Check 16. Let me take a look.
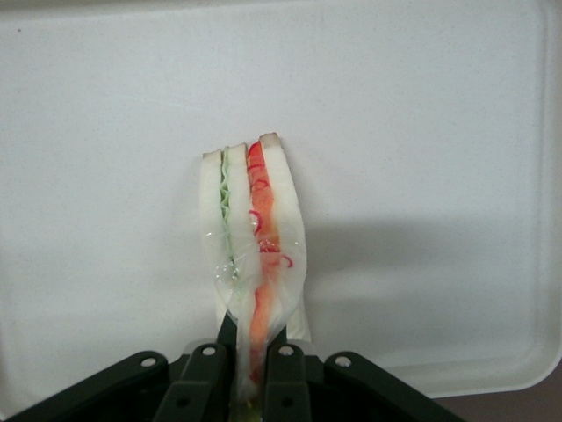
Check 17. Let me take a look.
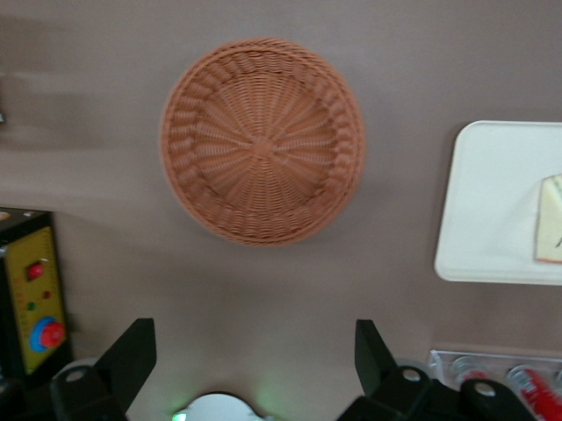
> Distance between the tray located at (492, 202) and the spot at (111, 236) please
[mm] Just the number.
643
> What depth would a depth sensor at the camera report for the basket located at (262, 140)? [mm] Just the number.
520
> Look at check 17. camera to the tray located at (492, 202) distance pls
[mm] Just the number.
545
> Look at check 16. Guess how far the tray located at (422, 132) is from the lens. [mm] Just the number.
212
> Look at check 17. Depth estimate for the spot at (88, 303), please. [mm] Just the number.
639
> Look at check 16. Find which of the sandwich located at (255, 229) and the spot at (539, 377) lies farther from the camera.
spot at (539, 377)
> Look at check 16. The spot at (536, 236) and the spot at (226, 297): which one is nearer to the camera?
spot at (226, 297)
